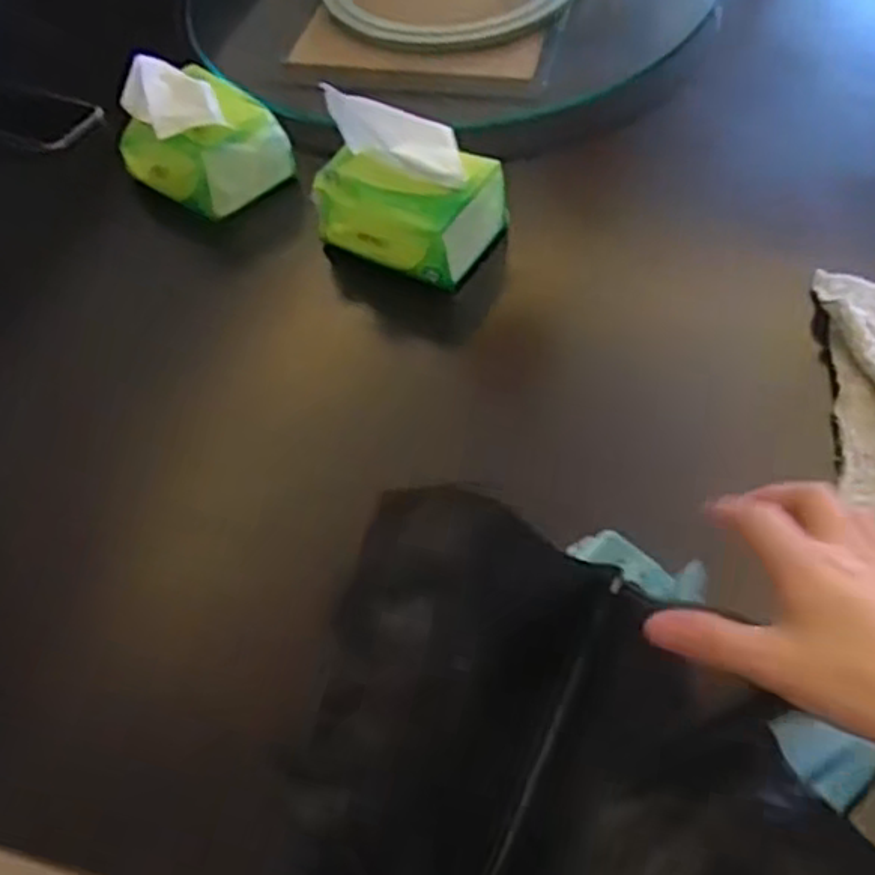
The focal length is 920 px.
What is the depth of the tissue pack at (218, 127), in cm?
82.1
